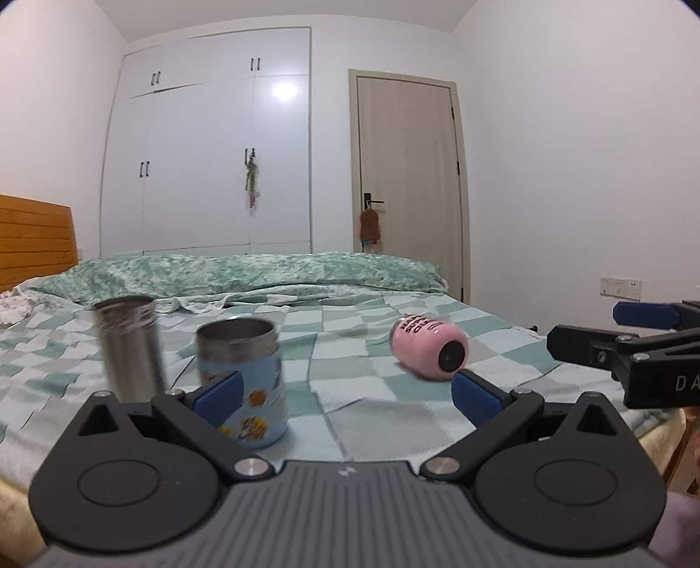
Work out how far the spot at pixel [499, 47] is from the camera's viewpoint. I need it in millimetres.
Somewhere near 1700 mm.

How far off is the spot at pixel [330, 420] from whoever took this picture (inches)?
13.1 in.

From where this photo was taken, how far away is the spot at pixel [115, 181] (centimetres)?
About 205.3 cm from the camera.

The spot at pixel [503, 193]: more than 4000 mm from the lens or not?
No

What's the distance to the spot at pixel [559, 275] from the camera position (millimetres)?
The depth is 1577 mm.

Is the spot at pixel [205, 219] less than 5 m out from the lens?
Yes

